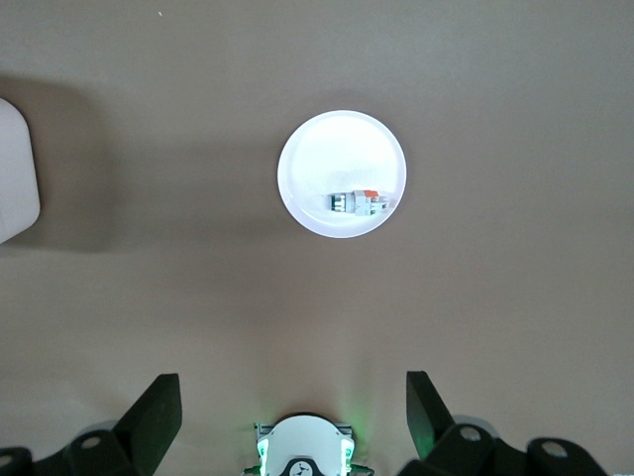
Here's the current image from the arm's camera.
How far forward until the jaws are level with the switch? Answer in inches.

~15.3 in

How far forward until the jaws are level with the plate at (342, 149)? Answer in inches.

~16.0 in

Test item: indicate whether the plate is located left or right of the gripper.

Right

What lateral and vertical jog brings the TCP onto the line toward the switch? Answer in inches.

Right 2.8 in and up 2.7 in

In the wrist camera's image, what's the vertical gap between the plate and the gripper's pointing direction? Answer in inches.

Up 5.6 in

